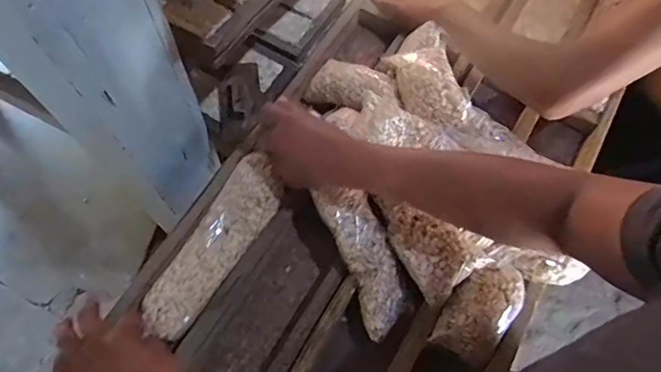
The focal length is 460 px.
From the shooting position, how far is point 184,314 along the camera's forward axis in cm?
57.5

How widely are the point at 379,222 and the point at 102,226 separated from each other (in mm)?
1206

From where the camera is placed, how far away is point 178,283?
590 millimetres

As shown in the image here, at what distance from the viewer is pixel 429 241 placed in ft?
1.905

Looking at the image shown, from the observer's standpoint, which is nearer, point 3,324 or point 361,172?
point 361,172

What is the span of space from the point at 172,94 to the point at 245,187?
0.202 metres

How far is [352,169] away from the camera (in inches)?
20.69

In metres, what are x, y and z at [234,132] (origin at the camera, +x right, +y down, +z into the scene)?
(-0.178, -0.100, 0.848)

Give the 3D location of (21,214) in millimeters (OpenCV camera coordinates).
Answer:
(-1032, 95, 1505)

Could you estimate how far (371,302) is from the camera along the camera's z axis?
0.576 meters

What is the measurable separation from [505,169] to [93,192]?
1405 mm

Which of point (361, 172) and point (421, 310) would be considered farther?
point (421, 310)

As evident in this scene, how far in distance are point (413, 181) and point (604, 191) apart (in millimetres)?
176

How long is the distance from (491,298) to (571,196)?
194mm

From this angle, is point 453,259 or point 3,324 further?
point 3,324

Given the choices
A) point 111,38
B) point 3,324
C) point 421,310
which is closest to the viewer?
point 111,38

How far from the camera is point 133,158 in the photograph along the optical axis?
0.655 metres

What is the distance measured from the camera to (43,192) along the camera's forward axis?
1503 millimetres

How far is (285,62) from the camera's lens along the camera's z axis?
36.05 inches

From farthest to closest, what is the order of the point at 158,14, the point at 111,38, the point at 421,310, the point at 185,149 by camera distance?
1. the point at 185,149
2. the point at 421,310
3. the point at 158,14
4. the point at 111,38

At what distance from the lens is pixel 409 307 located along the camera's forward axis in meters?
0.618

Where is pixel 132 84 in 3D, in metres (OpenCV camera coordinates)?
(-0.254, -0.131, 0.578)

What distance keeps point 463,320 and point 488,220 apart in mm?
156
